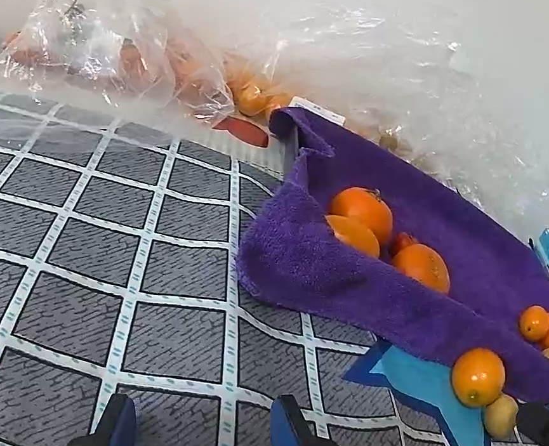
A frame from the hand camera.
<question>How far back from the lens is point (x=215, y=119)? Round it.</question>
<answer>around 25 centimetres</answer>
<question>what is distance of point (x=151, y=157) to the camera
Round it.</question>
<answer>around 23 centimetres</answer>
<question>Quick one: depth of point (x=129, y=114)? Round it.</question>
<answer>around 25 centimetres</answer>
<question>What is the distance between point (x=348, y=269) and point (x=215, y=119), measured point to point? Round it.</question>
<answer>around 14 centimetres</answer>
